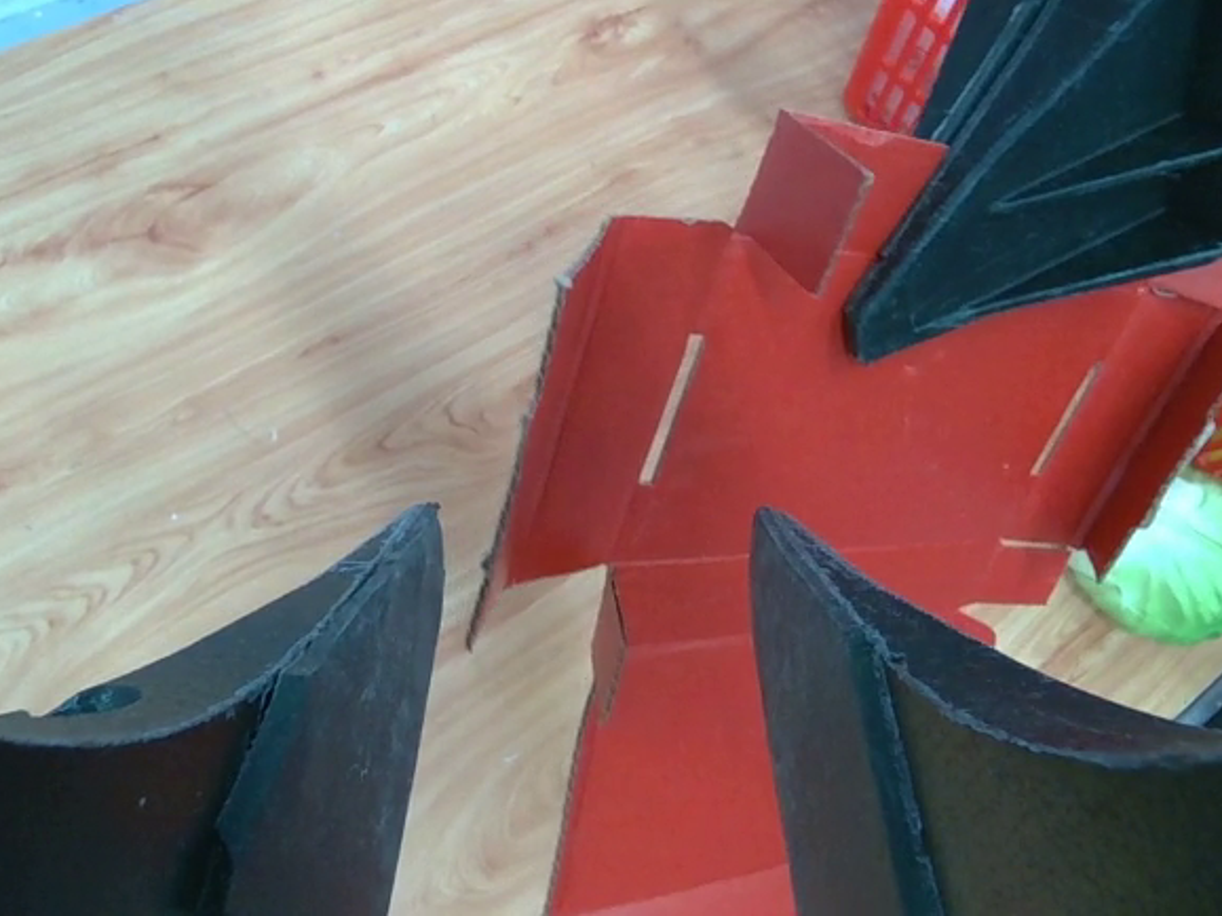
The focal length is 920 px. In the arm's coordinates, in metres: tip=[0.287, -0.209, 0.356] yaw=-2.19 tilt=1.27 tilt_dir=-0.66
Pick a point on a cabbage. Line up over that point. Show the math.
Cabbage: at (1187, 573)
Spot straight below the gripper: (569, 572)
Error right in the image ~ 0.347 m
Error up in the image ~ 0.062 m
Image right, in the arm's axes = (cos(yaw), sin(yaw)) = (cos(-2.19), sin(-2.19)) = (-0.580, -0.814)
Image up, in the arm's axes = (-sin(yaw), cos(yaw)) = (0.814, -0.580)
Move = error right * image right + error up * image up = 0.347 * (-0.580, -0.814) + 0.062 * (0.814, -0.580) = (-0.151, -0.318) m
New position = tip + move = (0.287, -0.209) + (-0.151, -0.318) = (0.136, -0.527) m
Distance to move = sqrt((-0.151)**2 + (-0.318)**2) = 0.352 m
Lined up before the move (within 0.02 m)? 0.352 >= 0.02, so no
